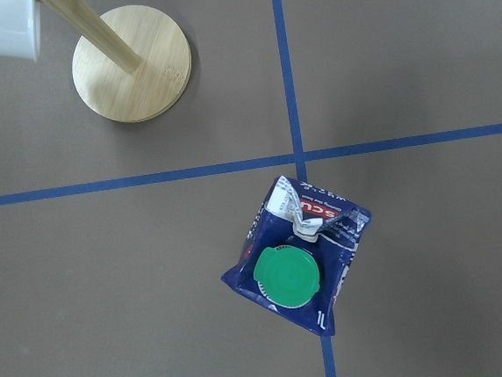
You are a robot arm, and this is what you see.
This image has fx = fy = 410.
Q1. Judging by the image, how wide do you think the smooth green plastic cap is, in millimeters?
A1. 34

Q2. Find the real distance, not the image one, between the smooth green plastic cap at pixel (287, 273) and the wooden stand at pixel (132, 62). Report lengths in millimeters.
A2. 302

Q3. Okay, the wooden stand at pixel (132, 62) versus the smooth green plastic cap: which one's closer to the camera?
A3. smooth green plastic cap

